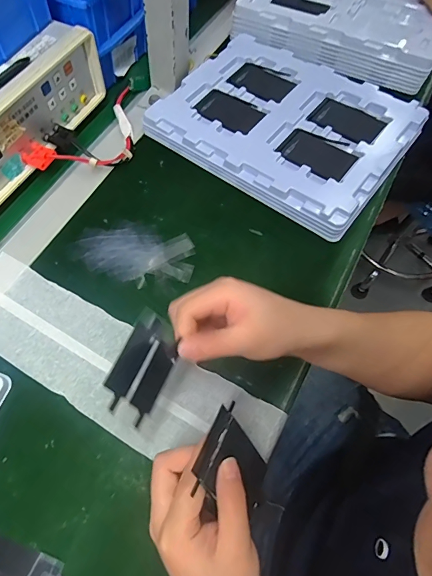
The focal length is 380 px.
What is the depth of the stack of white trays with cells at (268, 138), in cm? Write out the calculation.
Opposite edges: (190, 73), (382, 184)
Physical span ≈ 27.2 cm
Apparent span = √((382 - 190)² + (184 - 73)²) = 222 px
Depth = focal length · physical span / apparent span = 380 · 27.2 / 222 = 46.6 cm
